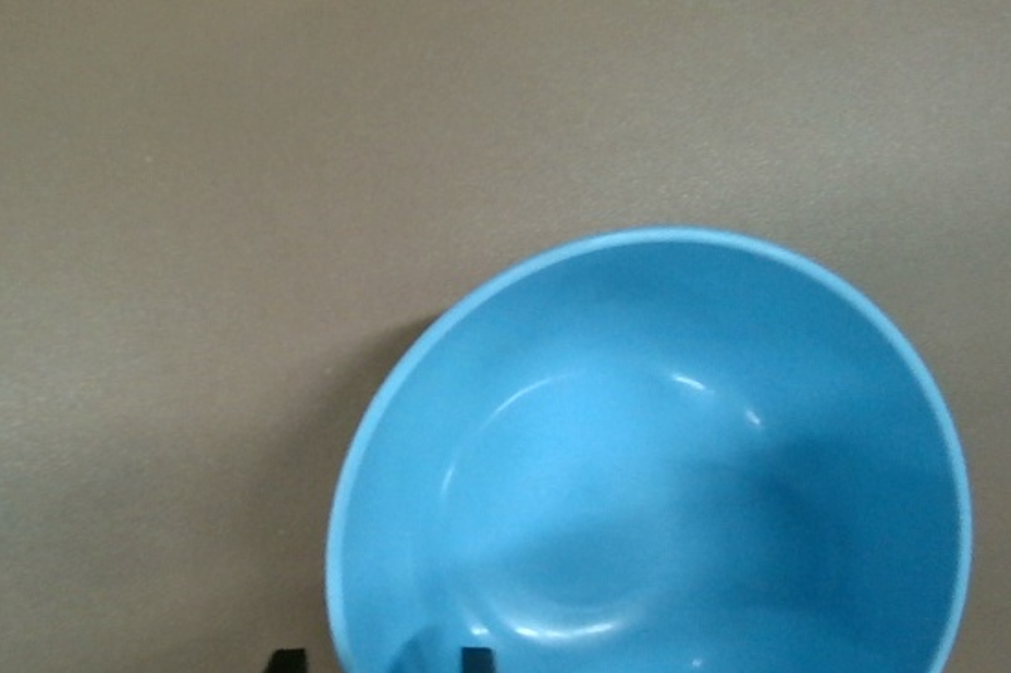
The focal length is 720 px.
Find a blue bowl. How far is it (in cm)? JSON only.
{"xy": [662, 524], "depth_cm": 19.5}
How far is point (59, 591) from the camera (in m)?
0.186
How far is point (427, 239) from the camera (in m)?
0.186
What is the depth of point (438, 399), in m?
0.163
